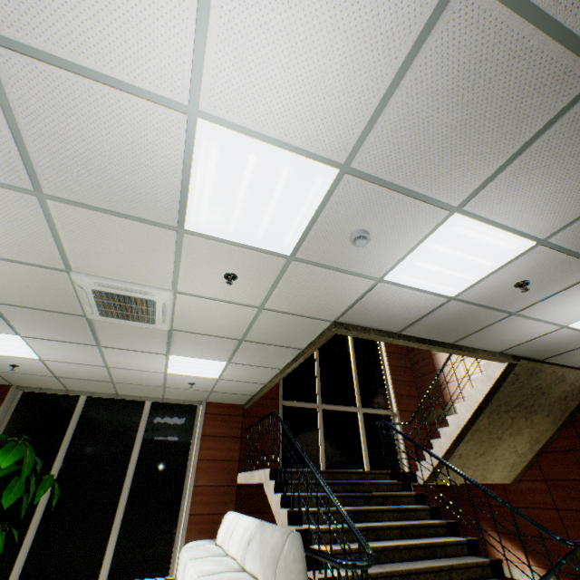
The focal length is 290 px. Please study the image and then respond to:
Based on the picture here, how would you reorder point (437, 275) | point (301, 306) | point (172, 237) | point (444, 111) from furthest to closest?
point (301, 306)
point (437, 275)
point (172, 237)
point (444, 111)

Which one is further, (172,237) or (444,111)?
(172,237)

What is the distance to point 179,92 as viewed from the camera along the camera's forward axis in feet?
5.25

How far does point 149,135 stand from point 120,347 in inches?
147

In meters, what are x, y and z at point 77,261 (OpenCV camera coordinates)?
(-2.05, -0.27, 2.79)

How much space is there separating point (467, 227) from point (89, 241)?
3269 mm

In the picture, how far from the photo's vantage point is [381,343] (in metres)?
10.6

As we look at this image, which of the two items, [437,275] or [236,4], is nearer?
[236,4]

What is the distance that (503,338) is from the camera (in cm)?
427

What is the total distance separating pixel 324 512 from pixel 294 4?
17.5 feet

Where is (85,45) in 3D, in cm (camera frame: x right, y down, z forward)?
(-101, -120, 143)

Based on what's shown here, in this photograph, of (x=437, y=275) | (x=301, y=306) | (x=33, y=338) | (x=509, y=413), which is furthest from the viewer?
(x=509, y=413)

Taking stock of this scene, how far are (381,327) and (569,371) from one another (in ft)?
13.4

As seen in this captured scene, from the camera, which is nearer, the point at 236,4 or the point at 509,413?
the point at 236,4

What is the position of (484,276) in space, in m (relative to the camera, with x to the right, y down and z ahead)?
(2.03, -0.14, 3.03)

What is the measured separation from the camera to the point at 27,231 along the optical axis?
2465mm

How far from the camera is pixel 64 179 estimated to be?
205cm

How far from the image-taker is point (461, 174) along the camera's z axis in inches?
79.5

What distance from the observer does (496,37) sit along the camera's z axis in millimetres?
1404

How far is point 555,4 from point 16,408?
9.31 metres

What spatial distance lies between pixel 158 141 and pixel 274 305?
210 centimetres

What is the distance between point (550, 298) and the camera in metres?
3.36

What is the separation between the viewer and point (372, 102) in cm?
164
